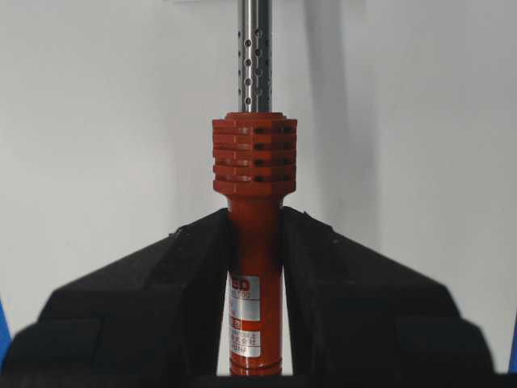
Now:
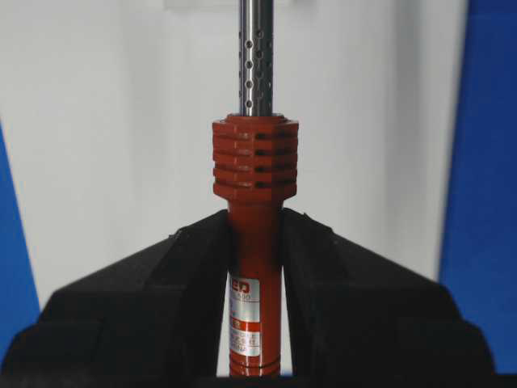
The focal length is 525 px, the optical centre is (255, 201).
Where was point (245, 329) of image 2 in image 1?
moved
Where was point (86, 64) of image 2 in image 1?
[62, 68]
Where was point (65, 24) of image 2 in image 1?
[32, 16]
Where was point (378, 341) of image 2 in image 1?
on the gripper
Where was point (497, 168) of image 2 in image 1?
out of view
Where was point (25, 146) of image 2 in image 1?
out of view
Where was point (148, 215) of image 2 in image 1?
hidden
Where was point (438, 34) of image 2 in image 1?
out of view
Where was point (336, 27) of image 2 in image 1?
[395, 14]
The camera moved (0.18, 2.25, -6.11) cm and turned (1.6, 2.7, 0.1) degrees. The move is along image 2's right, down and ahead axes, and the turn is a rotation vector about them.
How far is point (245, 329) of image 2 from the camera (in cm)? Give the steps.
Same point in image 1: it moved, so can't triangulate
Depth: about 15.4 cm
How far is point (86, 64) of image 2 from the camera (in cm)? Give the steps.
Same point in image 1: (62, 68)
Lens distortion: small
Corrected for the turn = (62, 68) rotated by (-1.6, -2.7, -0.1) degrees = (35, 82)
Disparity in x = 35 - 86 = -51 px
Pixels from centre = 35 - 255 = -220 px
Depth = (focal length * move right - pixels from centre * move ahead) / disparity = (525 * 0.18 - (-220) * (-6.11)) / (-51) = (94.5 - 1344.2) / (-51) = -1249.7 / (-51) = 24.5 cm
